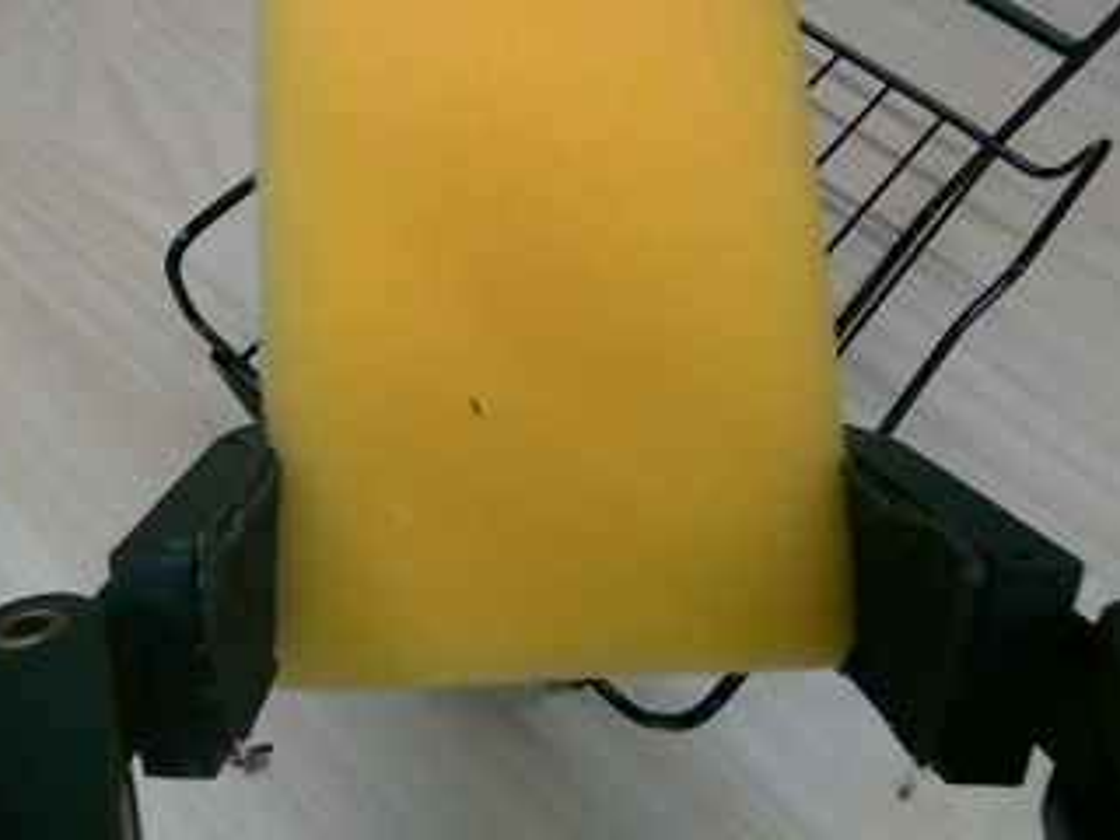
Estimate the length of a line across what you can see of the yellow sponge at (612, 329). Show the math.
Physical size ≈ 6.6 cm
Opposite edges: (262, 347), (829, 319)
Apparent size = sqrt((829 - 262)^2 + (347 - 319)^2) = 568 px
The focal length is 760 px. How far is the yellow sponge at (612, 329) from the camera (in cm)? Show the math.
Distance from the camera = focal length * physical size / apparent size = 760 * 6.6 / 568 = 8.8 cm
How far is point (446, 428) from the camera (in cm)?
8.7
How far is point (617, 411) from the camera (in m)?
0.087
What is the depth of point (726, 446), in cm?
8.6
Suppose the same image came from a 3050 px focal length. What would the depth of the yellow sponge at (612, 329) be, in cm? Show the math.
Distance from the camera = focal length * physical size / apparent size = 3050 * 6.6 / 568 = 35.4 cm
